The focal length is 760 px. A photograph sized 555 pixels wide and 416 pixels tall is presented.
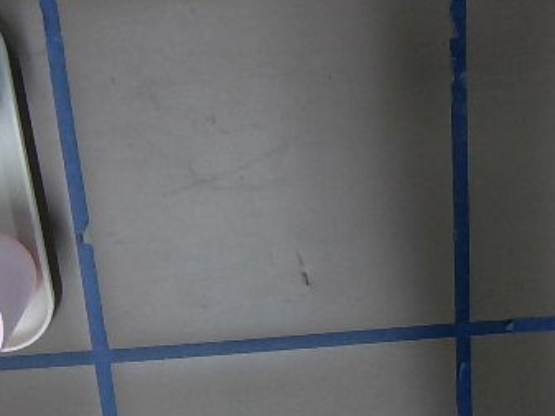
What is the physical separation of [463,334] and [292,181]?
15.5 cm

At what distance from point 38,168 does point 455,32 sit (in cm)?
26.7

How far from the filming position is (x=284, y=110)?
468 millimetres

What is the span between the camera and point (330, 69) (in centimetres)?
45.9

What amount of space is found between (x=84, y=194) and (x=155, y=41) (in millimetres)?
106

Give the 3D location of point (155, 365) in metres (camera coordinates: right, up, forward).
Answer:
(-0.081, -0.105, 0.519)

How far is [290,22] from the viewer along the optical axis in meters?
0.453

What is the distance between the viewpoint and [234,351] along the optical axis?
0.514 meters

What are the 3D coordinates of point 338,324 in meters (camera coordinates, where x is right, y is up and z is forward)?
(0.041, -0.078, 0.505)

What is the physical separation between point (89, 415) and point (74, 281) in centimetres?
9.7

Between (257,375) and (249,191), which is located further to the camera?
(257,375)

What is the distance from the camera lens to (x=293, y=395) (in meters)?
0.521

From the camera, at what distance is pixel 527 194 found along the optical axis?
47.5cm

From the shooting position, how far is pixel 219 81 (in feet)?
1.525

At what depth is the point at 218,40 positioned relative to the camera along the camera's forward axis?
1.503 ft

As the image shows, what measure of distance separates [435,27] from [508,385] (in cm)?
24.7

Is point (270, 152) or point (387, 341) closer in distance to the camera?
point (270, 152)

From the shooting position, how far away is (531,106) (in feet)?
1.507

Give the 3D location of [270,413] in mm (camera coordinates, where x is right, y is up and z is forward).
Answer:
(-4, -141, 525)
